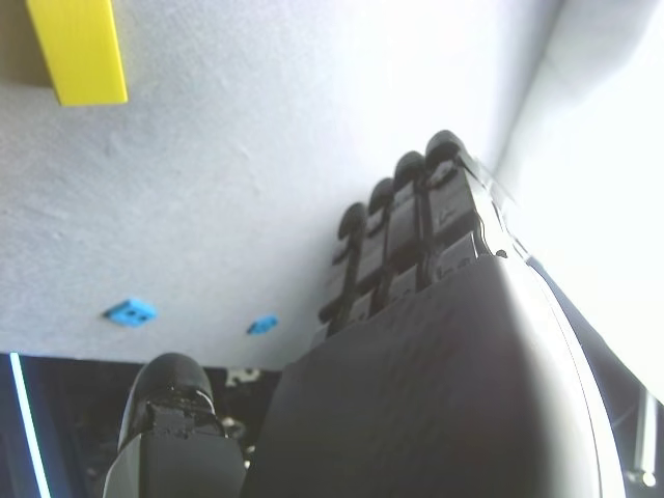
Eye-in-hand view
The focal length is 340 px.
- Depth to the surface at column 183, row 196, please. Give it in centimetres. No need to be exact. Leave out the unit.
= 26
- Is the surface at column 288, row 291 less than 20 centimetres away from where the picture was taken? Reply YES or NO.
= NO
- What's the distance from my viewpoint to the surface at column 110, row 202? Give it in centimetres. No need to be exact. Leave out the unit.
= 23
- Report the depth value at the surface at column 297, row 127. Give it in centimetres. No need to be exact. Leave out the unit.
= 27
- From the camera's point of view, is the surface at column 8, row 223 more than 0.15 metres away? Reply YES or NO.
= YES
